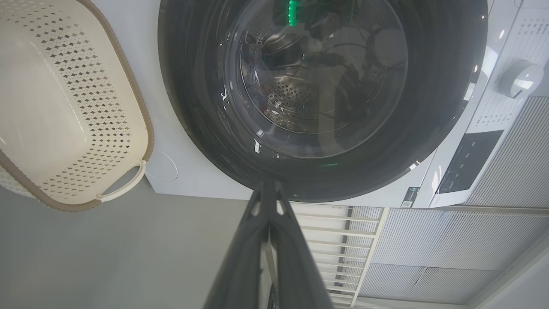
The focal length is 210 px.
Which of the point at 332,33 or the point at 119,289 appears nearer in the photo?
the point at 332,33

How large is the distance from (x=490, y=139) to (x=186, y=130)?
558mm

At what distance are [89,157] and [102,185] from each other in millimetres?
117

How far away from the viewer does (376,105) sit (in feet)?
1.166

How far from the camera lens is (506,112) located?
1.075 ft

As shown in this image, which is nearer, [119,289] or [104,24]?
[104,24]

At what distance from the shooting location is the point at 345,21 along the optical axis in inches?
12.15

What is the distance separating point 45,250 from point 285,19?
0.565 m

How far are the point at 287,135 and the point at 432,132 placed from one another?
246mm

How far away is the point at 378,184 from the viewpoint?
388 millimetres

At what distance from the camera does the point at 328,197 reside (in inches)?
16.33

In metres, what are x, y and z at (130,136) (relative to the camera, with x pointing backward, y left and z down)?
(-0.411, 0.285, -0.029)

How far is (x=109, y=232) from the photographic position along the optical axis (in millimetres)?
465

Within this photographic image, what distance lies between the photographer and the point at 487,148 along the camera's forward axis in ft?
1.214

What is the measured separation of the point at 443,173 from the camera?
40.8cm

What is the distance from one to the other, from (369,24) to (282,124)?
219mm

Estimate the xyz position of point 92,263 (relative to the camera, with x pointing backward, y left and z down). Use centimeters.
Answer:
(-42.6, 38.4, 23.9)

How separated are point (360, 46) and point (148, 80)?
37.6cm

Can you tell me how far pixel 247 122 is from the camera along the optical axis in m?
0.409

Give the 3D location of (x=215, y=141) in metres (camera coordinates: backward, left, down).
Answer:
(-0.392, 0.109, -0.017)

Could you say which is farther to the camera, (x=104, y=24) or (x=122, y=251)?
(x=122, y=251)
